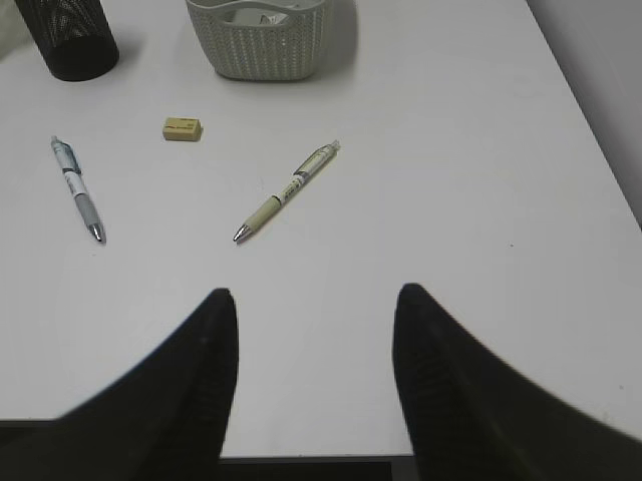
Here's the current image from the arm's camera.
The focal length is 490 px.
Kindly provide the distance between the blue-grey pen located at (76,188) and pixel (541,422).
0.443 meters

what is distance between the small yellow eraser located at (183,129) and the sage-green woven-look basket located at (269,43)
0.120 meters

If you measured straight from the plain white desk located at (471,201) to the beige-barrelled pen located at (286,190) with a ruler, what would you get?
0.163 meters

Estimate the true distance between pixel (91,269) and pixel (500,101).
0.421 meters

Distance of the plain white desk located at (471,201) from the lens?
0.434 meters

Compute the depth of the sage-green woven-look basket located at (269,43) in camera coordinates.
0.487 meters

